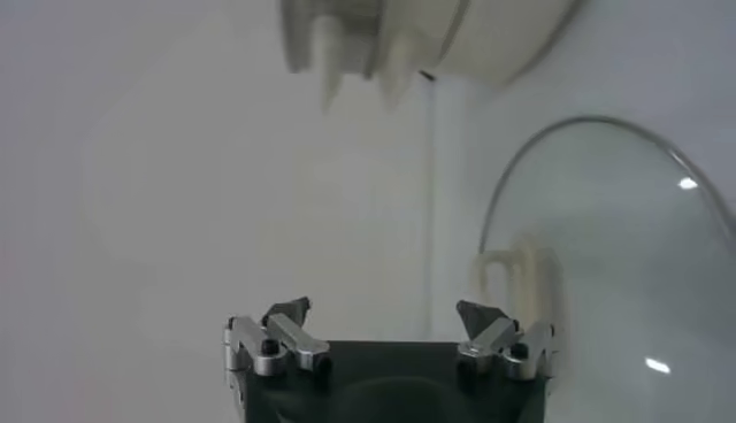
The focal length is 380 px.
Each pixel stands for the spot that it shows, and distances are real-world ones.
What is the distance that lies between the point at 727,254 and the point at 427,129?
46.5 cm

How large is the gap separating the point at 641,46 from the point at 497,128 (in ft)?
0.505

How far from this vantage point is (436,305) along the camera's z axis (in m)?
0.572

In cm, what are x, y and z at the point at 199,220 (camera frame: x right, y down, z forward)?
(-25.6, 0.3, 57.5)

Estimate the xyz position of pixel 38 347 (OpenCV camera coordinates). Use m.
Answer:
(-0.474, 0.186, 0.540)

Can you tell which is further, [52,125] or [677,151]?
[52,125]

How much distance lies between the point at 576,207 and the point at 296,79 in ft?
1.574

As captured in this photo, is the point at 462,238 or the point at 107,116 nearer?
the point at 462,238

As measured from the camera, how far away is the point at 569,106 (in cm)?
26.7

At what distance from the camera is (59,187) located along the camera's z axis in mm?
563

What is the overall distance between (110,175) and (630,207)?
650mm

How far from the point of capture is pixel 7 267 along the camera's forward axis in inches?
21.55

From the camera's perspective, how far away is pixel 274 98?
601 millimetres

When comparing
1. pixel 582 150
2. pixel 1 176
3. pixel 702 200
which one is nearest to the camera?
pixel 702 200

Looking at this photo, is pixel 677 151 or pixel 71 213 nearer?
pixel 677 151

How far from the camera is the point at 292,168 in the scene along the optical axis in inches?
23.36

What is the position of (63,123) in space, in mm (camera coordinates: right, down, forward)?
(-464, -144, 573)

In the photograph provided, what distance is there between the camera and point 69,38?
1.924 ft

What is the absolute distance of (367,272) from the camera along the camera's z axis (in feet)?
1.933

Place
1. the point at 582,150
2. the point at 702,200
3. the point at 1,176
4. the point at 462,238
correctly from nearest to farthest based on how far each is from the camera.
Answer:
the point at 702,200 < the point at 582,150 < the point at 462,238 < the point at 1,176

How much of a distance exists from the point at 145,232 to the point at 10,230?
0.625 ft

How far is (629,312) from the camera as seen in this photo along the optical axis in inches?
9.39

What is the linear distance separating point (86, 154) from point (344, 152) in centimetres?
39.1
